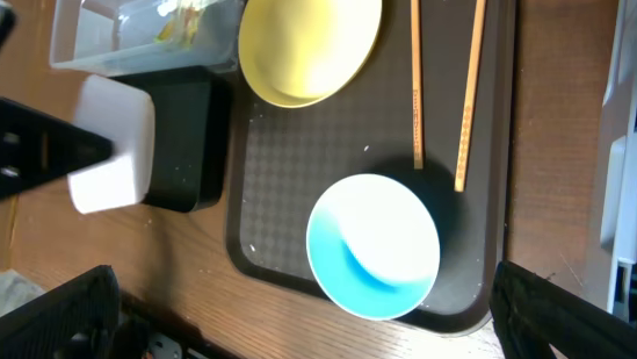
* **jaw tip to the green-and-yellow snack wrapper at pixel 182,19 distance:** 39.3 centimetres
